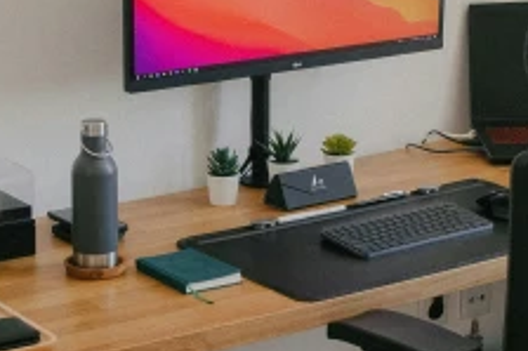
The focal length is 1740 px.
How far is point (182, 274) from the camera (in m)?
2.709
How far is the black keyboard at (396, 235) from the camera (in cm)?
292.4
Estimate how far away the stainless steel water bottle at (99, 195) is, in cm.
270.1
